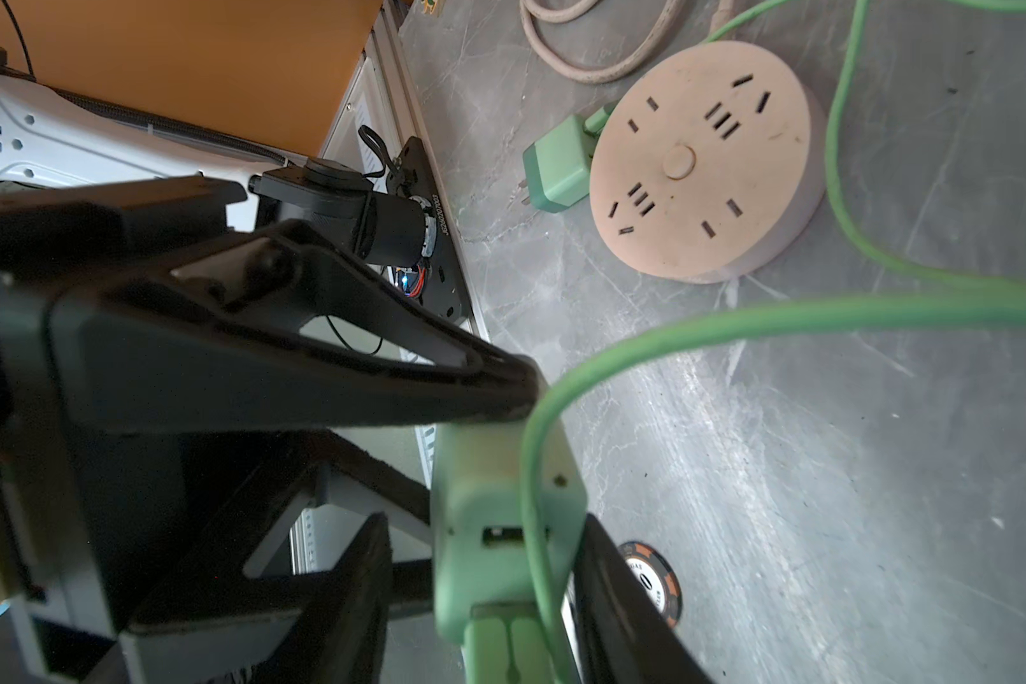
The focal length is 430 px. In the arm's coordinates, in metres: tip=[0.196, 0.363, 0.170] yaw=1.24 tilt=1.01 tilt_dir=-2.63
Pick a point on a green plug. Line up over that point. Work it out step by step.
Green plug: pixel (501, 515)
Going straight down, the gripper lands at: (748, 447)
Gap right in the picture ≈ 0.019 m, after correcting for the viewing angle (in raw pixels, the point is left of the landing spot)
Gap up in the picture ≈ 0.012 m, after correcting for the viewing angle (in raw pixels, the point is below the landing spot)
Picture right, in the arm's axes = (cos(yaw), sin(yaw)) = (cos(1.24), sin(1.24)) = (0.325, 0.946)
Picture up, in the arm's axes = (-sin(yaw), cos(yaw)) = (-0.946, 0.325)
Move = gap right × picture right + gap up × picture up = 0.019 × (0.325, 0.946) + 0.012 × (-0.946, 0.325) = (-0.005, 0.022) m
Goal = tip + move = (0.196, 0.363) + (-0.005, 0.022) = (0.191, 0.385) m
Length of the move = √((-0.005)² + 0.022²) = 0.023 m
Lined up already (within 0.02 m)? 0.023 ≥ 0.02, so no
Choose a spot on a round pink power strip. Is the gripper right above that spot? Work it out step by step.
Round pink power strip: pixel (705, 162)
Going straight down, the gripper lands at: (748, 447)
Gap right in the picture ≈ 0.001 m
Gap up in the picture ≈ 0.117 m
Picture right, in the arm's axes = (cos(yaw), sin(yaw)) = (cos(1.24), sin(1.24)) = (0.325, 0.946)
Picture up, in the arm's axes = (-sin(yaw), cos(yaw)) = (-0.946, 0.325)
Move = gap right × picture right + gap up × picture up = 0.001 × (0.325, 0.946) + 0.117 × (-0.946, 0.325) = (-0.110, 0.039) m
Goal = tip + move = (0.196, 0.363) + (-0.110, 0.039) = (0.086, 0.402) m
Length of the move = √((-0.110)² + 0.039²) = 0.117 m
Lined up (within 0.02 m)? 0.117 ≥ 0.02, so no
